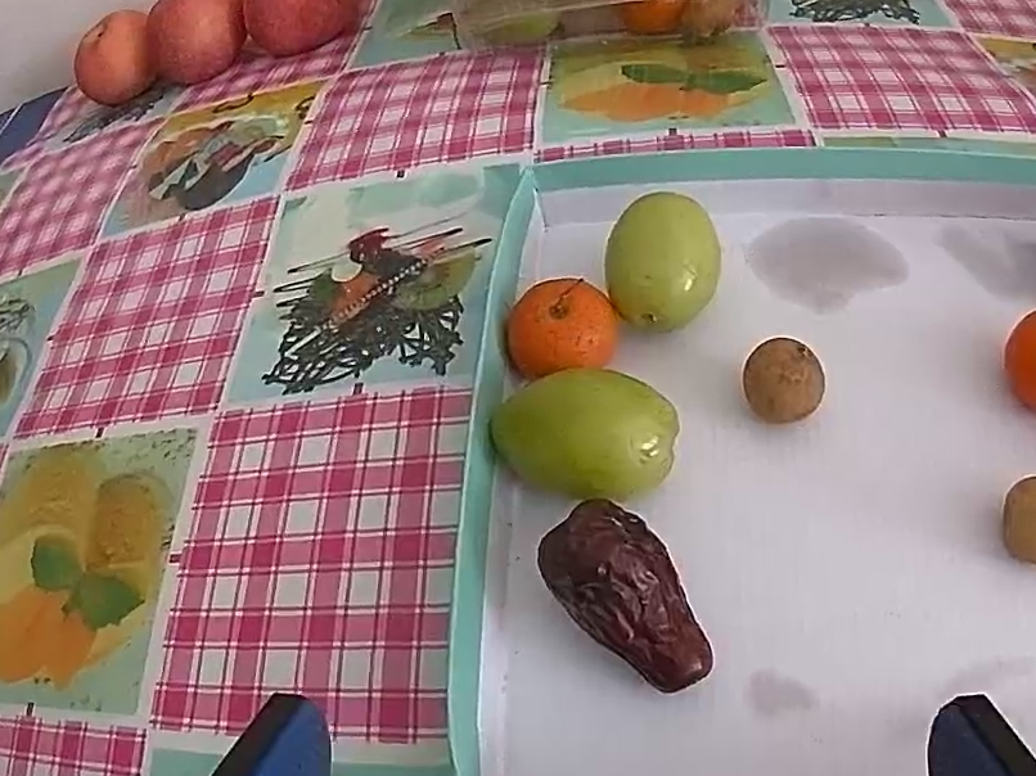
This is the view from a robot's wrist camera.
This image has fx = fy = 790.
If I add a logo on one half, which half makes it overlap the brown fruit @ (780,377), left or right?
Right
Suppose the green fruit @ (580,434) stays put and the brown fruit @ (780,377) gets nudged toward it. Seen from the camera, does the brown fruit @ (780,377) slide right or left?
Left
